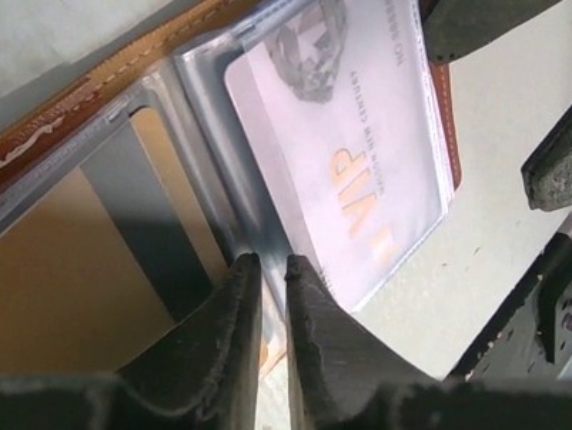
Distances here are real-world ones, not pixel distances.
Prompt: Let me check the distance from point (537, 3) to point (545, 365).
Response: Estimated: 10.5 inches.

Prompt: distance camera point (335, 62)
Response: The camera is 5.3 inches from point (335, 62).

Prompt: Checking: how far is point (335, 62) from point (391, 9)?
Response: Around 0.8 inches, point to point.

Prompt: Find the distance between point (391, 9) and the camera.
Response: Maybe 5.6 inches.

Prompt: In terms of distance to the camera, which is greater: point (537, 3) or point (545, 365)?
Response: Point (545, 365), it's more distant.

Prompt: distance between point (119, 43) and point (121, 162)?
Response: Best guess: 0.8 inches.

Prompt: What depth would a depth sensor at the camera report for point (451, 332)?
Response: Around 10.5 inches.

